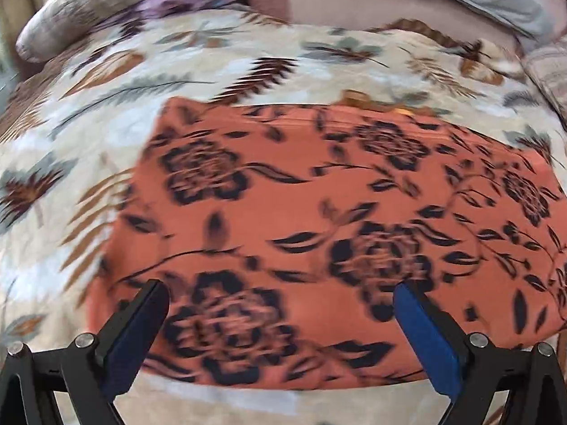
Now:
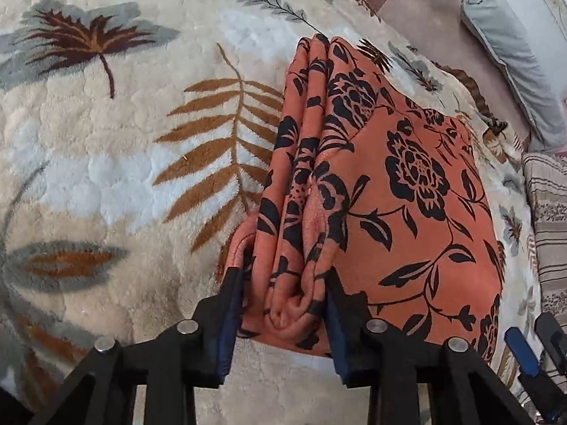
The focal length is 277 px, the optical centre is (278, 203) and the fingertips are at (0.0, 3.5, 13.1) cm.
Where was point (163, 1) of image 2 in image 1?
[71, 137]
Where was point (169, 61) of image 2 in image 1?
[70, 185]
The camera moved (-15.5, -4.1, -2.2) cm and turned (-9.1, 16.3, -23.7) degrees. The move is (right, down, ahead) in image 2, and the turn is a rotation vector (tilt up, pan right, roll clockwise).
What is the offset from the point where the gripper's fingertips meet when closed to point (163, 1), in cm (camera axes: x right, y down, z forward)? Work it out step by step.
Same point in image 1: (71, 137)
Lens distortion: too large to triangulate
Estimated depth: about 19.3 cm
Right of the camera: about -10.9 cm
Down from the camera: about -19.2 cm
From the fingertips = (right, down, depth) - fingertips = (-10.9, -19.2, 19.3) - (0.0, 3.5, 13.1) = (-10.9, -22.7, 6.2) cm
Between the fingers? no
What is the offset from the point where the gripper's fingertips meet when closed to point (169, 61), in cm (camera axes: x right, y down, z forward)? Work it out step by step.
Same point in image 1: (70, 185)
Lens distortion: too large to triangulate
Estimated depth: about 16.9 cm
Right of the camera: about -7.9 cm
Down from the camera: about -10.3 cm
From the fingertips = (right, down, depth) - fingertips = (-7.9, -10.3, 16.9) - (0.0, 3.5, 13.1) = (-7.9, -13.8, 3.8) cm
Between the fingers? no
